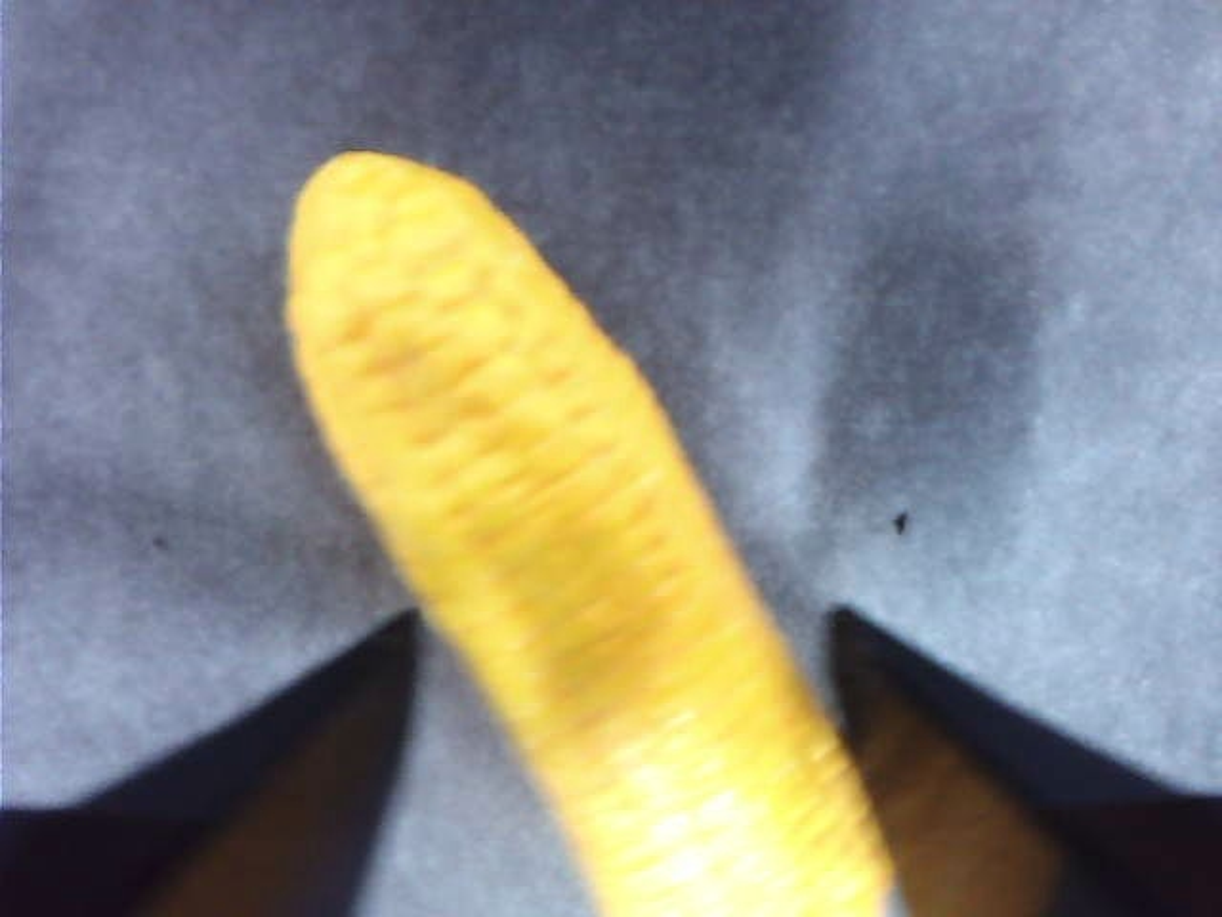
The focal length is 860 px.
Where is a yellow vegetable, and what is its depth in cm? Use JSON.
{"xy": [506, 449], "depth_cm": 10.1}
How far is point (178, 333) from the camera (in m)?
0.127
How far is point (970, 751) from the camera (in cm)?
8.9
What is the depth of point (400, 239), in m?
0.098
